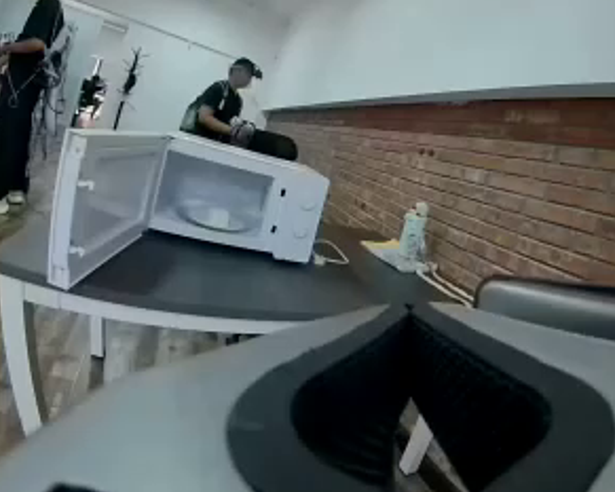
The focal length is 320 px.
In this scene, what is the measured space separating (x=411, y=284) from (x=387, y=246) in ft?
1.009

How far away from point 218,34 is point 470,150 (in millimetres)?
4784

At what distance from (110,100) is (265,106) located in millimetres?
2330

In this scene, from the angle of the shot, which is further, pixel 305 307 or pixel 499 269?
pixel 499 269

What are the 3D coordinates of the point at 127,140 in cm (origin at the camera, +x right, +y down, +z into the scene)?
(-33.8, -17.2, 56.2)

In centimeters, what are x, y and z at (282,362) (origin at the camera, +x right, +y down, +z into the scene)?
(-0.7, 2.9, 8.4)

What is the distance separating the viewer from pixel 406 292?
3.054ft

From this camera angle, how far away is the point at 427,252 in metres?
1.220

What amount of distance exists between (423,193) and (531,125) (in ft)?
1.808

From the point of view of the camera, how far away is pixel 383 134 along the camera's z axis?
1.621m

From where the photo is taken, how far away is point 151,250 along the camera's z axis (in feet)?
2.493

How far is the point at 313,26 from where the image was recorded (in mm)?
3025

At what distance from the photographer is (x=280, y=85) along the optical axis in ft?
12.757

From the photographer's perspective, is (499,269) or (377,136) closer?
(499,269)

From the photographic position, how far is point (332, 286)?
33.99 inches

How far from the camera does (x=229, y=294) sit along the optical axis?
69.2 centimetres

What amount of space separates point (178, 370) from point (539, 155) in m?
1.015

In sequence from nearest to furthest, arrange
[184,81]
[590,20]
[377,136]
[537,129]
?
[590,20]
[537,129]
[377,136]
[184,81]

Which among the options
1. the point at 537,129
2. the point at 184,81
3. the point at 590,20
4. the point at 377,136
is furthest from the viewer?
the point at 184,81

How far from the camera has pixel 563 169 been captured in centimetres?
68.3

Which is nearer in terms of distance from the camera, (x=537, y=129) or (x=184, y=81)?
(x=537, y=129)

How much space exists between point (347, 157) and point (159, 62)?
3.983m

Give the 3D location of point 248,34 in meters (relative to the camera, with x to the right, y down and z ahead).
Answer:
(-1.101, -3.173, 4.367)
